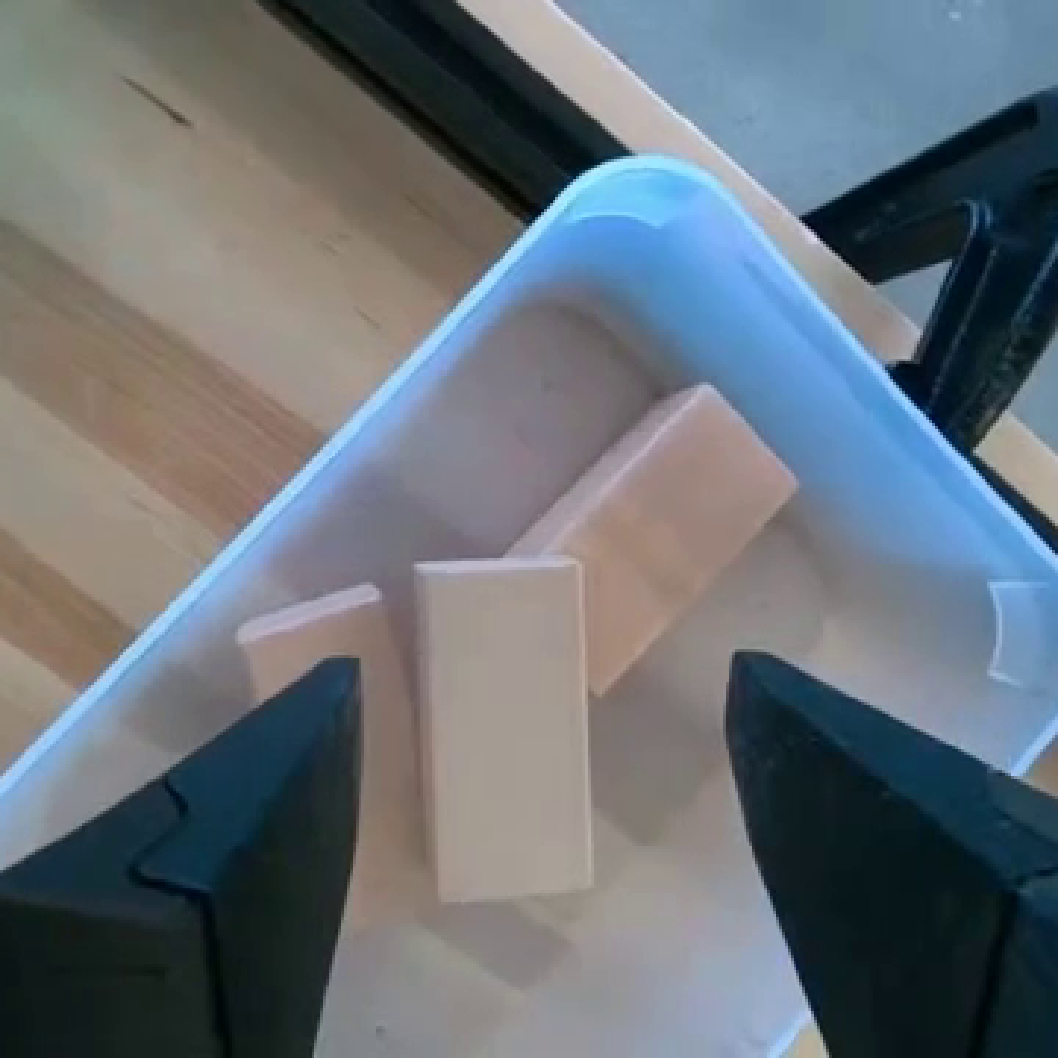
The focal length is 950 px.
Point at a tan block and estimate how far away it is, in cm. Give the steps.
Pixel: (501, 606)
Opposite edges: (497, 559), (512, 897)
Size in pixels = √((512 − 497)² + (897 − 559)²) = 338 px
True size ≈ 6.3 cm
Depth = focal length × true size / size in pixels = 950 × 6.3 / 338 = 17.7 cm
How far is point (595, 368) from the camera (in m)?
0.218
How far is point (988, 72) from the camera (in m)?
1.163
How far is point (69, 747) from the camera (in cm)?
20.6
